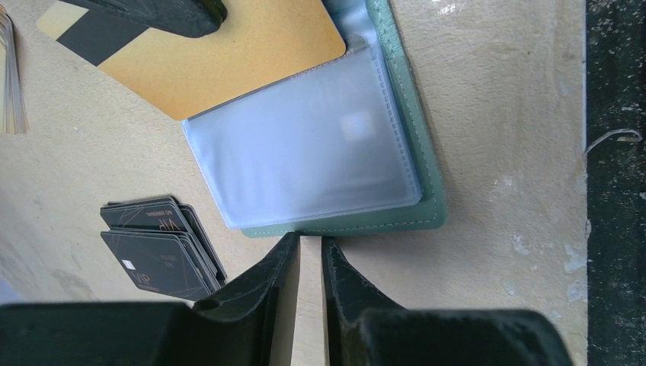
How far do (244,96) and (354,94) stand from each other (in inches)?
1.66

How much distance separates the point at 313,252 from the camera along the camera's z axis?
15.9cm

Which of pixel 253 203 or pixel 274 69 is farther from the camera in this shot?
pixel 253 203

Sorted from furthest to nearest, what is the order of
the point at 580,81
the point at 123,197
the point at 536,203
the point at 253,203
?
the point at 123,197 > the point at 253,203 > the point at 536,203 > the point at 580,81

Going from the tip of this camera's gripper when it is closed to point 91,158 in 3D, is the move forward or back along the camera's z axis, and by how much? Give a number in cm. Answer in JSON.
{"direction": "forward", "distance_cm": 5.4}

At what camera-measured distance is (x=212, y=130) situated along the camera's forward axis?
13.4cm

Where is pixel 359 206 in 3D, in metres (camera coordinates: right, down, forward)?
(0.012, 0.007, 0.120)

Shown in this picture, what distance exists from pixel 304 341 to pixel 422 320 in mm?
197

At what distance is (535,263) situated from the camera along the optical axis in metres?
0.114

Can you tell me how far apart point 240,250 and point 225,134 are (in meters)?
0.078

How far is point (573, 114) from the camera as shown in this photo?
0.087 metres

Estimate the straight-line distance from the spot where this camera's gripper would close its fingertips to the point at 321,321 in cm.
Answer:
6.7

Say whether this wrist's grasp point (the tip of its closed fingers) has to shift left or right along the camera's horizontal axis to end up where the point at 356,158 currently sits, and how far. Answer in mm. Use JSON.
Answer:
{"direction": "right", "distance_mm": 18}

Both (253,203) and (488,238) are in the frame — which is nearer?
(488,238)

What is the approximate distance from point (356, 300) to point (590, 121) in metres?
0.079

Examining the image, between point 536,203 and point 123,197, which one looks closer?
point 536,203

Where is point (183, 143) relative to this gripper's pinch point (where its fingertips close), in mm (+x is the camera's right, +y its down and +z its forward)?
(-62, -45, 10)

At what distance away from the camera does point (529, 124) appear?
93 millimetres

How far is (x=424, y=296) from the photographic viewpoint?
14.4 centimetres

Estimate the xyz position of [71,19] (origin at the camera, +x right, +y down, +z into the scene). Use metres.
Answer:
(-0.077, -0.050, 0.097)

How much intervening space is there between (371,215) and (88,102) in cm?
16.2

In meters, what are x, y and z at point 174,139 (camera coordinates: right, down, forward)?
(-0.075, -0.023, 0.159)

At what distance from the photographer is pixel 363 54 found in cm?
9.7

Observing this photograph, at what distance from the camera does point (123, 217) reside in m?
0.213

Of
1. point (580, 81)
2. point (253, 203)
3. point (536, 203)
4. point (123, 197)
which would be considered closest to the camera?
point (580, 81)

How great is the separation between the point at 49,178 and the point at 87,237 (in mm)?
56

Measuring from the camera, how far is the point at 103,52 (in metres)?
0.107
